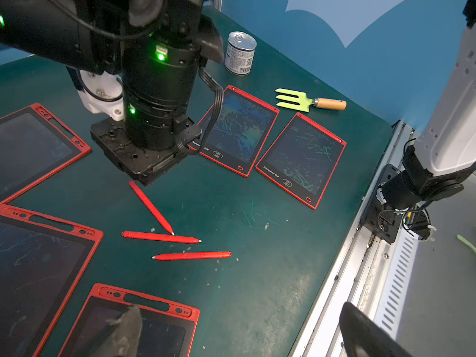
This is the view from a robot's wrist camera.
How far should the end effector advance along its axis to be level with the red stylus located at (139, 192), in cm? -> Around 23.0 centimeters.
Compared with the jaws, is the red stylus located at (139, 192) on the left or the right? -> Left.
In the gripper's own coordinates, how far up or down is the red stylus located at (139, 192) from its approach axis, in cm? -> Down 5.7 centimeters.
